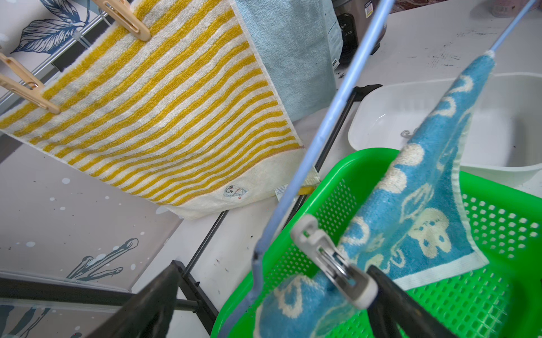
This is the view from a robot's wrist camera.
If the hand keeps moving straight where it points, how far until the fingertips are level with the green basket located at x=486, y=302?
6.5 cm.
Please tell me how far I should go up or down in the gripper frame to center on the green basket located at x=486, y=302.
Down: 14.2 cm.
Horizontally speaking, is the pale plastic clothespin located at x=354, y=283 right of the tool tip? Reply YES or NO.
YES.
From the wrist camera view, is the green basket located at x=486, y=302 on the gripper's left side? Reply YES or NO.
NO.
